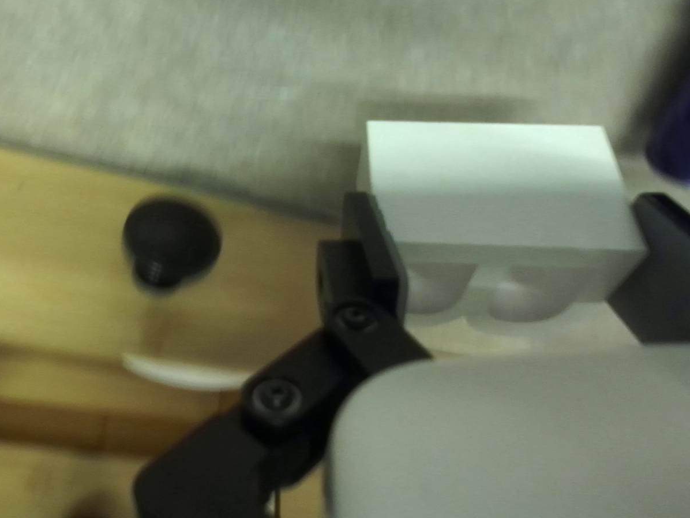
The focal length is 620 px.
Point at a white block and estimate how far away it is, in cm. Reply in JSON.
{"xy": [500, 194], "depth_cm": 15.6}
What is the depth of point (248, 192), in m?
0.241
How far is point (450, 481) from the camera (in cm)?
6.7
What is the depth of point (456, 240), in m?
0.149
